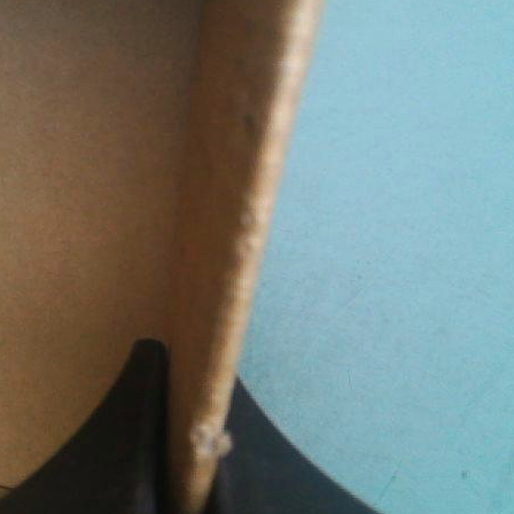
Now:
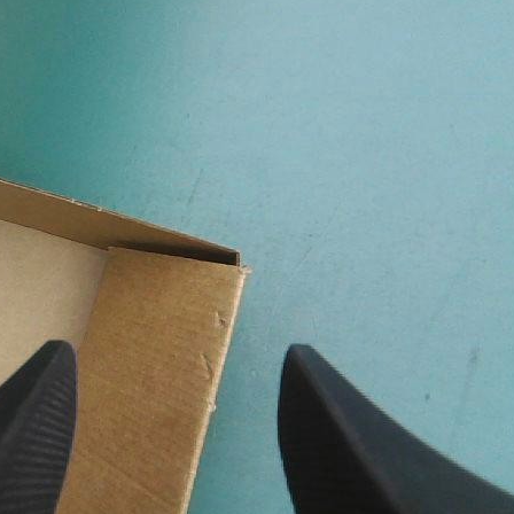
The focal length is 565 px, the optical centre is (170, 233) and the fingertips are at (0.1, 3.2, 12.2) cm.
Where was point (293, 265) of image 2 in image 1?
[334, 309]
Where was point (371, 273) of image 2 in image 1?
[421, 329]
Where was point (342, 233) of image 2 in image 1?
[395, 279]
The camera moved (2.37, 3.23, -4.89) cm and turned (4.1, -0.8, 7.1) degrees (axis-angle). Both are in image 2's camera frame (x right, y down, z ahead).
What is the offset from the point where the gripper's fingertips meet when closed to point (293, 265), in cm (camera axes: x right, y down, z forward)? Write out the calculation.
In image 1: (334, 309)
Lens distortion: small
Without the rotation = (334, 309) rotated by (-4.1, 0.8, -7.1) degrees = (355, 329)
Disparity in y = 329 − 265 = 64 px
Pixels from centre = 329 − 233 = 96 px
Depth = (focal length × move down − pixels from centre × move ahead) ÷ disparity = (565 × 3.23 − 96 × (-4.89)) ÷ 64 = (1824.95 − (-469.44)) ÷ 64 = 2294.39 ÷ 64 = 35.8 cm
Right of the camera = (x − centre x) × depth ÷ focal length = (293 − 170) × 35.8 ÷ 565 = 7.8 cm
Down from the camera = (y − centre y) × depth ÷ focal length = (265 − 233) × 35.8 ÷ 565 = 2.0 cm
Offset = (right, down, depth) − fingertips = (7.8, 2.0, 35.8) − (0.1, 3.2, 12.2) = (7.7, -1.2, 23.6) cm
Would closing now pinch that exact spot? no
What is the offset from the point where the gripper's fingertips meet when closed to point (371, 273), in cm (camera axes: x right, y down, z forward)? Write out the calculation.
In image 1: (421, 329)
Lens distortion: small
Without the rotation = (421, 329) rotated by (-4.1, 0.8, -7.1) degrees = (447, 339)
Disparity in x = 447 − 371 = 76 px
Pixels from centre = 447 − 170 = 277 px
Depth = (focal length × move right − pixels from centre × move ahead) ÷ disparity = (565 × 2.37 − 277 × (-4.89)) ÷ 76 = (1339.05 − (-1354.53)) ÷ 76 = 2693.58 ÷ 76 = 35.4 cm
Right of the camera = (x − centre x) × depth ÷ focal length = (371 − 170) × 35.4 ÷ 565 = 12.6 cm
Down from the camera = (y − centre y) × depth ÷ focal length = (273 − 233) × 35.4 ÷ 565 = 2.5 cm
Offset = (right, down, depth) − fingertips = (12.6, 2.5, 35.4) − (0.1, 3.2, 12.2) = (12.5, -0.7, 23.2) cm
Would closing now pinch that exact spot? no
